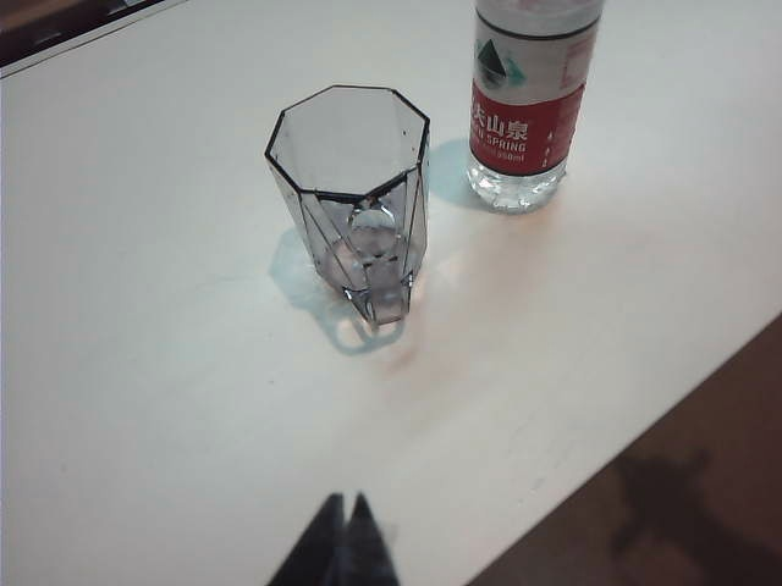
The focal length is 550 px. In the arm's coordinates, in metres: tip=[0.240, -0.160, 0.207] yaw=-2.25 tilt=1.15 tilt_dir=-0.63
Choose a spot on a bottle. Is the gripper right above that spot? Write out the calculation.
Bottle: pixel (526, 103)
Going straight down, the gripper lands: below the picture
Error right in the picture ≈ 0.063 m
Error up in the picture ≈ 0.231 m
Picture right, in the arm's axes = (cos(yaw), sin(yaw)) = (cos(-2.25), sin(-2.25)) = (-0.628, -0.778)
Picture up, in the arm's axes = (-sin(yaw), cos(yaw)) = (0.778, -0.628)
Move = error right × picture right + error up × picture up = 0.063 × (-0.628, -0.778) + 0.231 × (0.778, -0.628) = (0.140, -0.194) m
New position = tip + move = (0.240, -0.160) + (0.140, -0.194) = (0.380, -0.354) m
Distance to move = √(0.140² + (-0.194)²) = 0.239 m
Lined up (within 0.02 m)? 0.239 ≥ 0.02, so no
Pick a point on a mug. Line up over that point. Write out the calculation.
Mug: pixel (352, 197)
Going straight down, the gripper lands: below the picture
Error right in the picture ≈ -0.022 m
Error up in the picture ≈ 0.155 m
Picture right, in the arm's axes = (cos(yaw), sin(yaw)) = (cos(-2.25), sin(-2.25)) = (-0.628, -0.778)
Picture up, in the arm's axes = (-sin(yaw), cos(yaw)) = (0.778, -0.628)
Move = error right × picture right + error up × picture up = -0.022 × (-0.628, -0.778) + 0.155 × (0.778, -0.628) = (0.134, -0.080) m
New position = tip + move = (0.240, -0.160) + (0.134, -0.080) = (0.374, -0.240) m
Distance to move = √(0.134² + (-0.080)²) = 0.156 m
Lined up already (within 0.02 m)? 0.156 ≥ 0.02, so no
